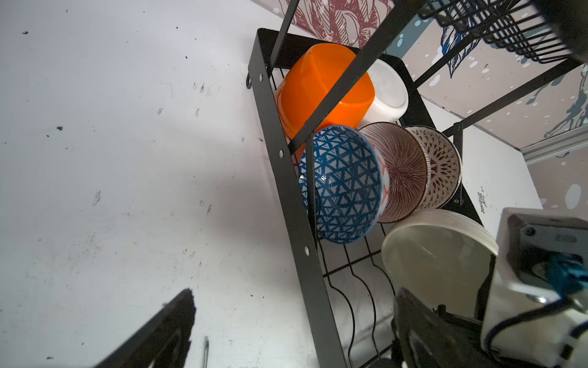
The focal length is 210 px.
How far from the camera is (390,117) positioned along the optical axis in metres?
0.29

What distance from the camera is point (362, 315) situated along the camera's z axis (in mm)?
257

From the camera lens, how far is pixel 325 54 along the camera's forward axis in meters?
0.23

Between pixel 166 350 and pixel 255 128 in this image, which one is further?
pixel 255 128

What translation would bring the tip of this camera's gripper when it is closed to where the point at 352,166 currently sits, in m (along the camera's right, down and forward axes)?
(0.060, -0.063, 0.110)

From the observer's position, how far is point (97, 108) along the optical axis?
219mm

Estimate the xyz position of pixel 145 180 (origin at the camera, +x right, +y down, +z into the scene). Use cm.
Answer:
(-15.3, 0.1, 21.4)

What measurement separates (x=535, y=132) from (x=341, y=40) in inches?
25.63

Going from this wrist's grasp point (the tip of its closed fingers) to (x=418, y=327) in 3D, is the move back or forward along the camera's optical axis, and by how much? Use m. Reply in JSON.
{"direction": "back", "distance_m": 0.018}

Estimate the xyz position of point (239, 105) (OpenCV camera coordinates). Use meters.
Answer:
(-0.075, -0.096, 0.289)

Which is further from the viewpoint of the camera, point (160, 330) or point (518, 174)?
point (518, 174)

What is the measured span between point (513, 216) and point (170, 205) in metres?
0.28

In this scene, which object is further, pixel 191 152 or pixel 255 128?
pixel 255 128

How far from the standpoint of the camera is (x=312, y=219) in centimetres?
18.7

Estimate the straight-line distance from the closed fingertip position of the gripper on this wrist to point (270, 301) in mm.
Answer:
149

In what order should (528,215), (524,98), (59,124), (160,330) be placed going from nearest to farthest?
(160,330), (528,215), (59,124), (524,98)

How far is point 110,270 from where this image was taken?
0.594 feet

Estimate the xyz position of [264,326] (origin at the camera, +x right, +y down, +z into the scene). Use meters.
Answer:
(-0.029, 0.142, 0.213)

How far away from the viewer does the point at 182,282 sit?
198 millimetres

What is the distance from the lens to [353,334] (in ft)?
0.79

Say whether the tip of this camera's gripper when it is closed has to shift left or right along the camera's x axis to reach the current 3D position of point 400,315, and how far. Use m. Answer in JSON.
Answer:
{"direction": "right", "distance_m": 0.047}

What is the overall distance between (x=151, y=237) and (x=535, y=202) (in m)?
0.87

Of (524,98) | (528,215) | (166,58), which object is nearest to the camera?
(528,215)

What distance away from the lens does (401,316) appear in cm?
8.8

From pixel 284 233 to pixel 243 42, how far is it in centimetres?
28.9

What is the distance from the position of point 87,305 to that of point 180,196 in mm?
107

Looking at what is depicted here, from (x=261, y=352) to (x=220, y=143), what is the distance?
8.58 inches
